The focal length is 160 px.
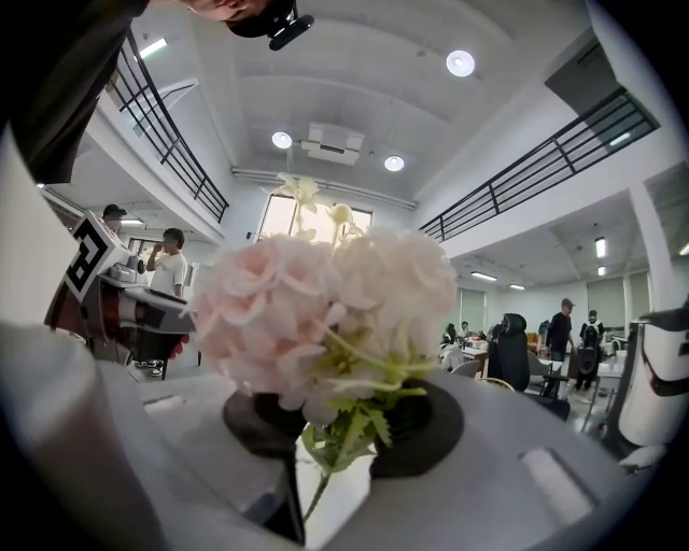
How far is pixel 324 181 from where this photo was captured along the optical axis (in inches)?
191.45

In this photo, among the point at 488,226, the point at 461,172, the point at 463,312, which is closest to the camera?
the point at 488,226

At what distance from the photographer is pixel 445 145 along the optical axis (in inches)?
132.87

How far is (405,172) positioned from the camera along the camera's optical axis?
16.474 feet

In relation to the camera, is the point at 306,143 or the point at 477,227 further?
the point at 306,143

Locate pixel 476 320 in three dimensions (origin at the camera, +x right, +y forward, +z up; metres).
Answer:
(5.326, 5.484, -1.797)

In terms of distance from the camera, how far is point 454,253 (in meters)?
3.162

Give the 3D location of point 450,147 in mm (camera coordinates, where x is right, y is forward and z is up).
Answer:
(2779, 3209, 3392)

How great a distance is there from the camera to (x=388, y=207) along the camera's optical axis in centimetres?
555.5

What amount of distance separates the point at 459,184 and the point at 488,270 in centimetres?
266.4

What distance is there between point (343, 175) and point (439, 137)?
3.255 meters

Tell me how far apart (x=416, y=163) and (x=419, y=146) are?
24.25 inches

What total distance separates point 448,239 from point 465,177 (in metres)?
1.628

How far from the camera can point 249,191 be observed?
15.389 ft

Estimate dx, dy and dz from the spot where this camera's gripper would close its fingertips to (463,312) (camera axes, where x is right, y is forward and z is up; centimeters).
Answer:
(456.2, 532.4, -136.1)

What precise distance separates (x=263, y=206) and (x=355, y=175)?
3300 mm

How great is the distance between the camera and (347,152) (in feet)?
13.142

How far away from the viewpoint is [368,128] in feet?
12.288

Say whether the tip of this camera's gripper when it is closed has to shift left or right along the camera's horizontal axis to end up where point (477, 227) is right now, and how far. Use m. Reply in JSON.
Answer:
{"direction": "right", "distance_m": 2.564}

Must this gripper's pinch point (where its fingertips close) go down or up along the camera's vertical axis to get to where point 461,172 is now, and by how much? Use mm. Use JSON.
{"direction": "up", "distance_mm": 2613}

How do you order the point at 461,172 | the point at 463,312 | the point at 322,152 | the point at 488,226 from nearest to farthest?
the point at 488,226 → the point at 461,172 → the point at 322,152 → the point at 463,312

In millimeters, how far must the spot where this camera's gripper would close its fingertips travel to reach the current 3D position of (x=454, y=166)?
5224

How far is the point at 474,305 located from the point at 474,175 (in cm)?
498.9

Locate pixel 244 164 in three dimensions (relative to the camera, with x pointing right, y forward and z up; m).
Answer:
(-3.493, 4.493, 3.899)

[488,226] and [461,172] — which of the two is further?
[461,172]

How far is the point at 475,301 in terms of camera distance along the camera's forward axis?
5575 millimetres
